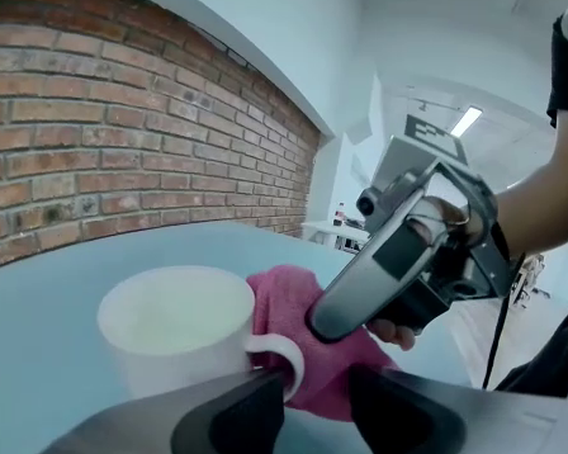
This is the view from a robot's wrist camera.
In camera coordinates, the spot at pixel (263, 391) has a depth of 0.067 metres.
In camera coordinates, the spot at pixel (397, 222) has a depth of 0.091 metres.
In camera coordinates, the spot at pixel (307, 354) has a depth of 0.078 metres.
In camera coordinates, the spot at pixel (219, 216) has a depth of 0.707 metres.
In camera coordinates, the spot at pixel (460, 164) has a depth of 0.095 metres.
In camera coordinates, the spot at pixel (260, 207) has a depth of 0.897 metres.
